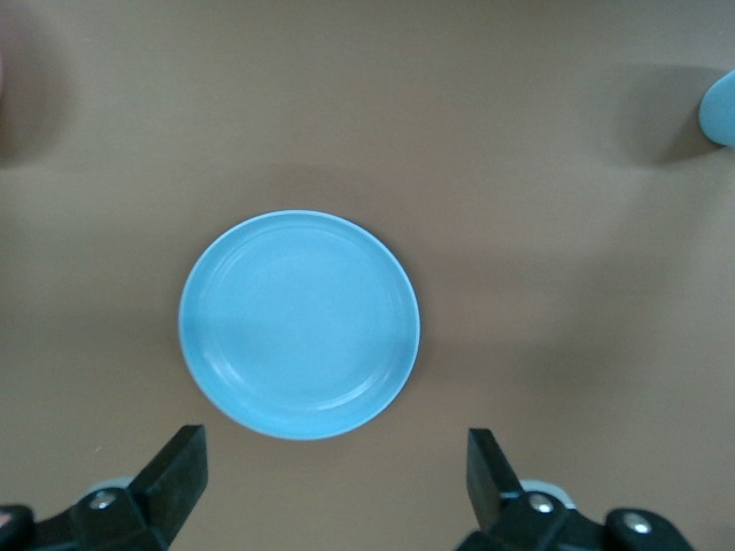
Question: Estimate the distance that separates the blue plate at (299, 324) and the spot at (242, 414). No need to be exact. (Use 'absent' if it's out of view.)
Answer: about 4 inches

